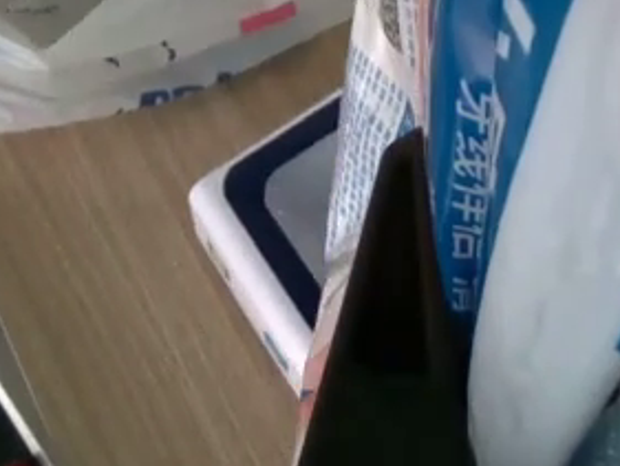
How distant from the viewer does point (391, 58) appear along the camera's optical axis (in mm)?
120

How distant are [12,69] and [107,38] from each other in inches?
1.54

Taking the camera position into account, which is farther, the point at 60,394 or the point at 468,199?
the point at 60,394

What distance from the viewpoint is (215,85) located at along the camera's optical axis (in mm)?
340

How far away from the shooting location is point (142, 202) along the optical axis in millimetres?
319

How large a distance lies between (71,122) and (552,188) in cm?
29.8

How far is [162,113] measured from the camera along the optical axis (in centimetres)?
33.3

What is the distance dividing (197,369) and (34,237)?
8.9 centimetres

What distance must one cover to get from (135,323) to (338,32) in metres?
0.17

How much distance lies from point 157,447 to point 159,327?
46 mm

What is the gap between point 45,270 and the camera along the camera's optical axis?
31.0 cm

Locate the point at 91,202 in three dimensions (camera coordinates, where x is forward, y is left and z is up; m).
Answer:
(0.319, 0.093, 0.014)

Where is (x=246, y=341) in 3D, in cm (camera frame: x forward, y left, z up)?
(30.3, 2.5, -4.4)

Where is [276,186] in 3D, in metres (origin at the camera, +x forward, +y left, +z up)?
(0.265, 0.011, 0.017)

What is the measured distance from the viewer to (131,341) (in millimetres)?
302

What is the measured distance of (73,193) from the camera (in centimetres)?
32.0

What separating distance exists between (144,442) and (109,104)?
0.479 ft

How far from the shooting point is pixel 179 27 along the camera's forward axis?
31.9 centimetres

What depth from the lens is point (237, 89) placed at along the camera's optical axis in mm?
341
